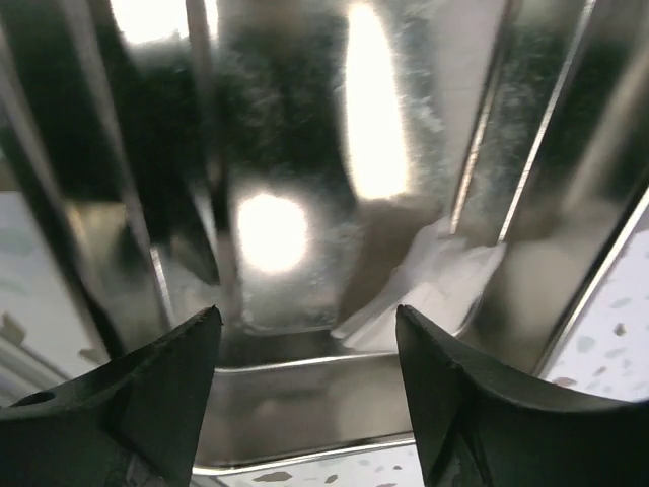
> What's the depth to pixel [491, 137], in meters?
Depth: 0.140 meters.
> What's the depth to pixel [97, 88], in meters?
Depth: 0.107 meters.
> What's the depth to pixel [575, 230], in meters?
Depth: 0.135 meters.
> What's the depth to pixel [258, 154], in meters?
Depth: 0.127 meters.
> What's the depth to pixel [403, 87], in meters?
Depth: 0.124 meters.
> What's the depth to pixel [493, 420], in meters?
Depth: 0.067 meters.
